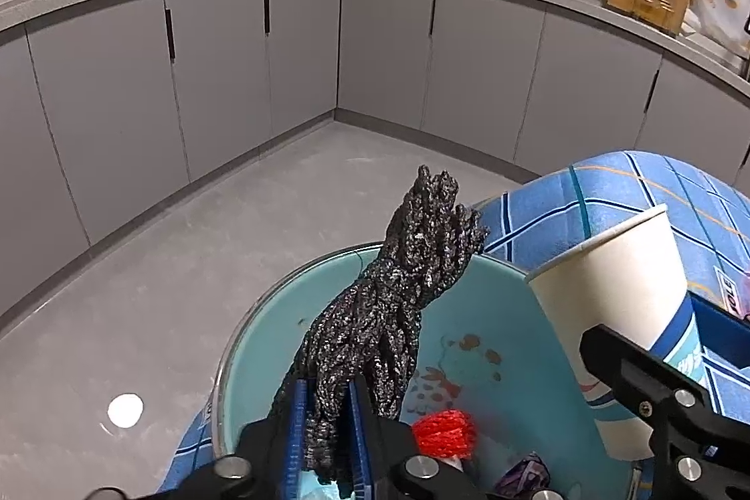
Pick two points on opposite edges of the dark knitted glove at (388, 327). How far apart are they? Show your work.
Real size: about 3.2 cm
Opposite edges: (332, 300), (419, 343)
Size in pixels = sqrt((419 - 332)^2 + (343 - 300)^2) = 97 px
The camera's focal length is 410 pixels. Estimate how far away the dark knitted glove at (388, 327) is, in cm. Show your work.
Distance = focal length * real size / size in pixels = 410 * 3.2 / 97 = 13.5 cm
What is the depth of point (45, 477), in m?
0.66
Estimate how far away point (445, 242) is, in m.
0.14
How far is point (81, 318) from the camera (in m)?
0.96
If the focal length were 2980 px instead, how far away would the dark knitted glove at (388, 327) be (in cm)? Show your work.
Distance = focal length * real size / size in pixels = 2980 * 3.2 / 97 = 98.3 cm
